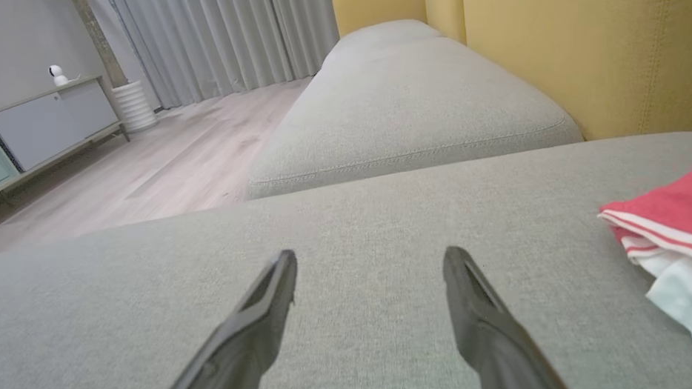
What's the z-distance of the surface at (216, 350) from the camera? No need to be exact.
7 centimetres.
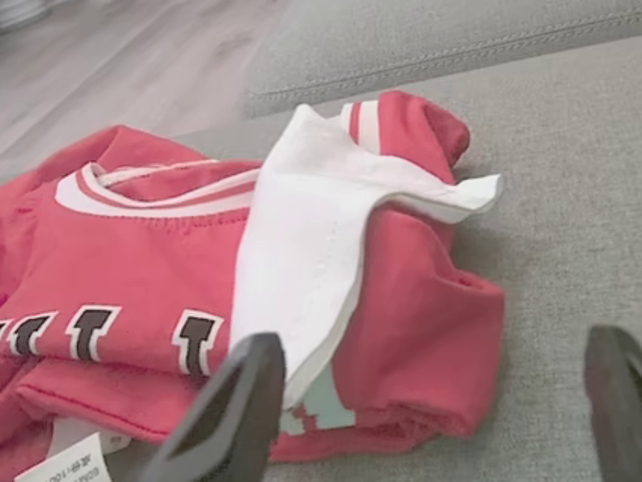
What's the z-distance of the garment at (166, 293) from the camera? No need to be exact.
23 centimetres.
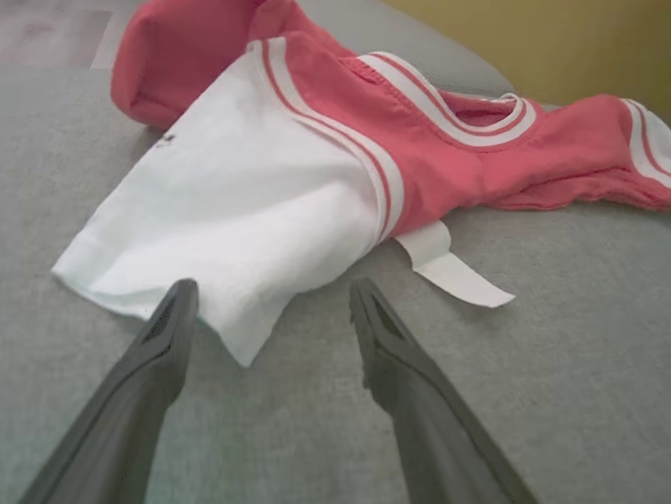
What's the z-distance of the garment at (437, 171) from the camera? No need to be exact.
19 centimetres.
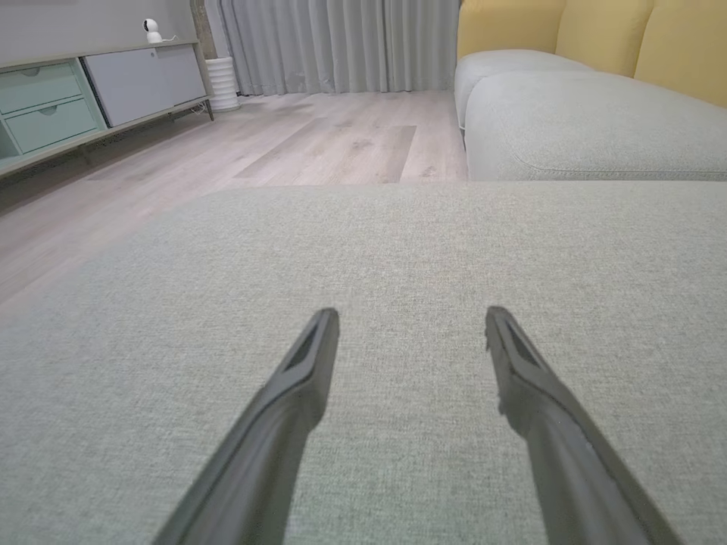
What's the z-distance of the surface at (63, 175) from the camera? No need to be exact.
192 centimetres.
